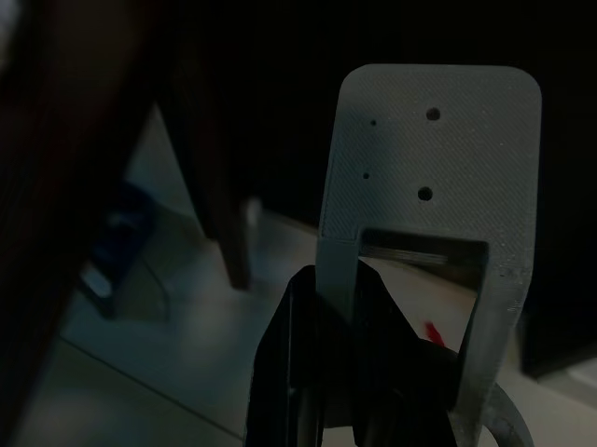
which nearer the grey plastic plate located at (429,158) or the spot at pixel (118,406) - the grey plastic plate located at (429,158)
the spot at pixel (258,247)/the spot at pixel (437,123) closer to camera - the spot at pixel (437,123)
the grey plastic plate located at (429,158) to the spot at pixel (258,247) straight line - 865 mm
